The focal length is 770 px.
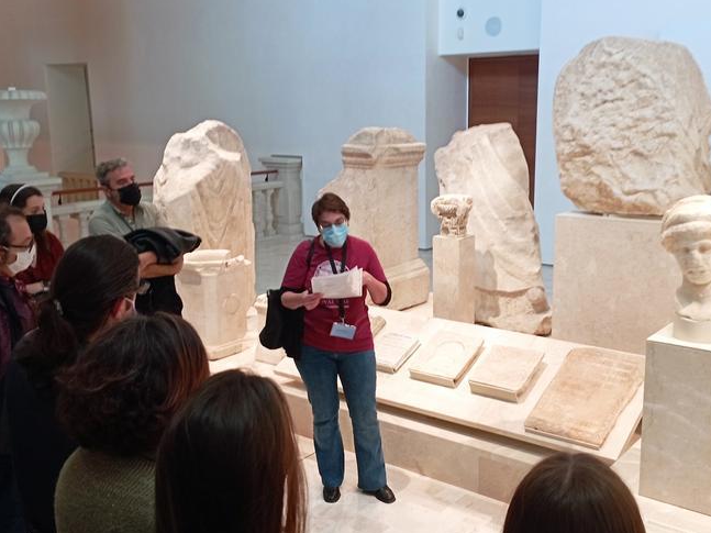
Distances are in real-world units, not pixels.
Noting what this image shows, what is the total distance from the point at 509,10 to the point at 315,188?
12.3 feet

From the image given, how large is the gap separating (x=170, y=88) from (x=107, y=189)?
888cm

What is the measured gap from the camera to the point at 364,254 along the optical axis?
3.70 metres

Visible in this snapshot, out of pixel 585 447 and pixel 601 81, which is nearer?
pixel 585 447

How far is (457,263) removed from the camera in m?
5.52

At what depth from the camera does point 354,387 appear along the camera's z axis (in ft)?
12.2

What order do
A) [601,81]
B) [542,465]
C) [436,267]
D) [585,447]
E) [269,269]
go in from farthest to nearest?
[269,269] > [436,267] > [601,81] > [585,447] > [542,465]

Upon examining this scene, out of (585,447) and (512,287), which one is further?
(512,287)

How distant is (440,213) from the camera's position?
559 centimetres

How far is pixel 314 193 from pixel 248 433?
10045 mm

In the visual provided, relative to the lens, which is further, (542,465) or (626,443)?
(626,443)

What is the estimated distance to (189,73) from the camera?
1247cm

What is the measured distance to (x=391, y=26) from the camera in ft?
32.7

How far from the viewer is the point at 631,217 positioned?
15.8 ft

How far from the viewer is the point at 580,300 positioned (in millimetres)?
4952

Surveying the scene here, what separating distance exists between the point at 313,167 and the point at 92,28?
17.9 ft

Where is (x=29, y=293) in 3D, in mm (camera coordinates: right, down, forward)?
(-1396, 118, 3357)

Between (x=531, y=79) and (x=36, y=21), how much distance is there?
9674 mm

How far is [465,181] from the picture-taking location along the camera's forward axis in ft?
20.5

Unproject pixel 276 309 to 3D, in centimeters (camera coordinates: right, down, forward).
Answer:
(-37, 20, 366)

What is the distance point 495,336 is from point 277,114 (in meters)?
7.52

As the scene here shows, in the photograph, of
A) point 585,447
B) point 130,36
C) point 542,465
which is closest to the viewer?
point 542,465

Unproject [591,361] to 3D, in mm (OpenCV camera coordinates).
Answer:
(1334, 534, 4267)
